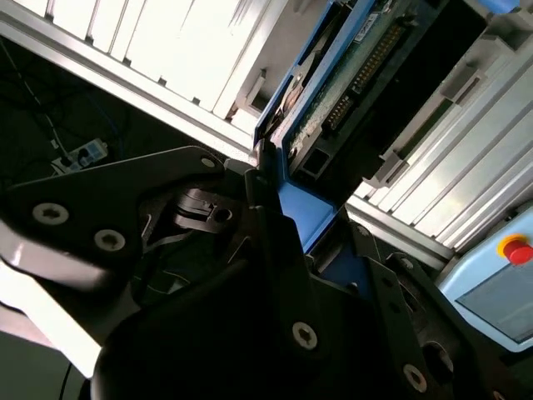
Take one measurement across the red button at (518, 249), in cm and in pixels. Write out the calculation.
Actual span ≈ 3.0 cm
Endpoints: (518, 240), (518, 264)
Span in the image = 264 − 240 = 24 px
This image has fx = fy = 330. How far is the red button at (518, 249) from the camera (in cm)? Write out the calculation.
Depth = focal length × actual span / span in the image = 330 × 3.0 / 24 = 41.2 cm
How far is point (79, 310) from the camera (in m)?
0.06
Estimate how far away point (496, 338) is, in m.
0.51
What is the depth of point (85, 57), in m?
0.34
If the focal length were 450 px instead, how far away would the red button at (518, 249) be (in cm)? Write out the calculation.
Depth = focal length × actual span / span in the image = 450 × 3.0 / 24 = 56.2 cm
